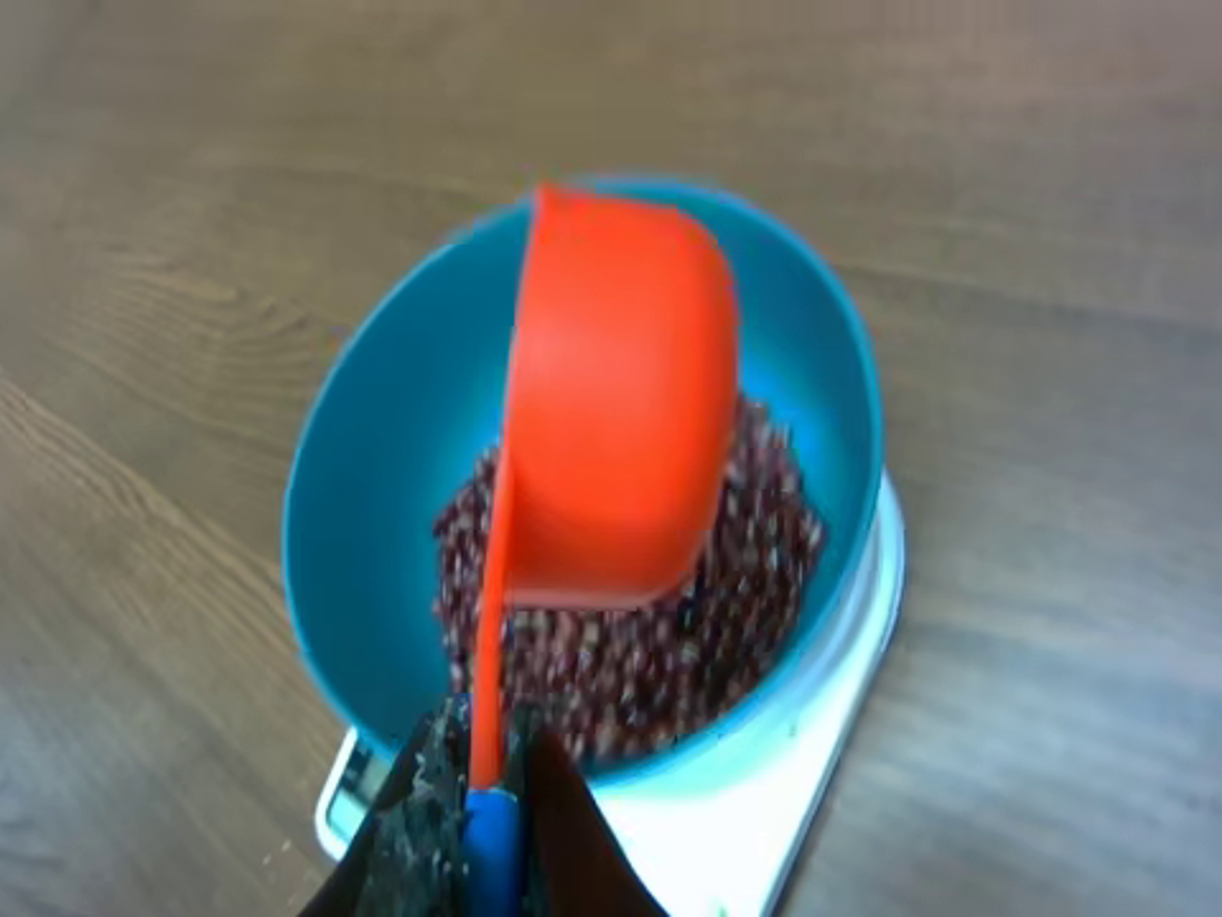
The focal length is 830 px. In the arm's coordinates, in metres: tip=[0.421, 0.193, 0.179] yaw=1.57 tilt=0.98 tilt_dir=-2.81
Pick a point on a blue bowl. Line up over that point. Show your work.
Blue bowl: pixel (408, 403)
Where the gripper would land: (768, 826)
Gap right in the picture ≈ -0.092 m
Gap up in the picture ≈ 0.130 m
Picture right, in the arm's axes = (cos(yaw), sin(yaw)) = (cos(1.57), sin(1.57)) = (0.001, 1.000)
Picture up, in the arm's axes = (-sin(yaw), cos(yaw)) = (-1.000, 0.001)
Move = gap right × picture right + gap up × picture up = -0.092 × (0.001, 1.000) + 0.130 × (-1.000, 0.001) = (-0.130, -0.092) m
New position = tip + move = (0.421, 0.193) + (-0.130, -0.092) = (0.291, 0.101) m
Distance to move = √((-0.130)² + (-0.092)²) = 0.159 m
Lined up to begin with (within 0.02 m)? 0.159 ≥ 0.02, so no
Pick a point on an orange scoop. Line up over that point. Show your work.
Orange scoop: pixel (625, 357)
Where the gripper would land: (768, 826)
Gap right in the picture ≈ 0.022 m (as if seen from straight overhead; perspective puts the point's pixel left of the landing spot)
Gap up in the picture ≈ 0.040 m
Picture right, in the arm's axes = (cos(yaw), sin(yaw)) = (cos(1.57), sin(1.57)) = (0.001, 1.000)
Picture up, in the arm's axes = (-sin(yaw), cos(yaw)) = (-1.000, 0.001)
Move = gap right × picture right + gap up × picture up = 0.022 × (0.001, 1.000) + 0.040 × (-1.000, 0.001) = (-0.040, 0.022) m
New position = tip + move = (0.421, 0.193) + (-0.040, 0.022) = (0.381, 0.215) m
Distance to move = √((-0.040)² + 0.022²) = 0.046 m
Lined up to begin with (within 0.02 m)? 0.046 ≥ 0.02, so no
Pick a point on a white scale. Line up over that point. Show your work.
White scale: pixel (709, 818)
Where the gripper would land: (768, 826)
Gap right in the picture ≈ -0.016 m
Gap up in the picture ≈ 0.003 m
Picture right, in the arm's axes = (cos(yaw), sin(yaw)) = (cos(1.57), sin(1.57)) = (0.001, 1.000)
Picture up, in the arm's axes = (-sin(yaw), cos(yaw)) = (-1.000, 0.001)
Move = gap right × picture right + gap up × picture up = -0.016 × (0.001, 1.000) + 0.003 × (-1.000, 0.001) = (-0.003, -0.016) m
New position = tip + move = (0.421, 0.193) + (-0.003, -0.016) = (0.418, 0.177) m
Distance to move = √((-0.003)² + (-0.016)²) = 0.016 m
Lined up to begin with (within 0.02 m)? 0.016 < 0.02, so yes
